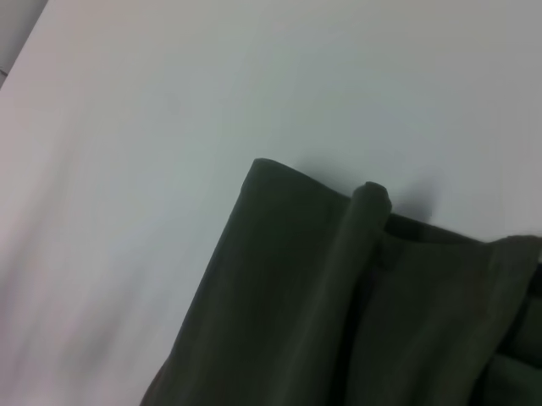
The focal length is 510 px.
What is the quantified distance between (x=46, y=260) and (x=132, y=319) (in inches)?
5.07

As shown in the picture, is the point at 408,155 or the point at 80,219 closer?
the point at 408,155

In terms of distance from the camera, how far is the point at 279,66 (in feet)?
1.171

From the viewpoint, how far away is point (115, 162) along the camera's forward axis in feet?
1.402

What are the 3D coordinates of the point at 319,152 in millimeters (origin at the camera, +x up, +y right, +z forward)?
(31, 27, 310)

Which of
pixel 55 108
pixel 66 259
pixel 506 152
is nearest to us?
pixel 506 152

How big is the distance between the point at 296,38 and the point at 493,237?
197 mm

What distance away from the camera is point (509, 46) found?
26.4cm

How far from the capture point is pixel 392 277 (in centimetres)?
23.6

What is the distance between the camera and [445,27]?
0.290 m

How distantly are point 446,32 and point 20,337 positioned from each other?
1.262 feet

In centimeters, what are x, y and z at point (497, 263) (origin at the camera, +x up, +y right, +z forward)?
(-2.6, 9.6, 22.4)

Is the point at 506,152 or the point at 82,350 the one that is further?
the point at 82,350

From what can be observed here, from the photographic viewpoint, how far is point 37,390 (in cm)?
38.3

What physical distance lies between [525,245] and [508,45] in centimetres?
10.8

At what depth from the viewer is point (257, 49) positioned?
1.236ft

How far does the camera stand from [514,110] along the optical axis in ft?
0.824

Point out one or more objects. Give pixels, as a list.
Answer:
- shirt (295, 297)
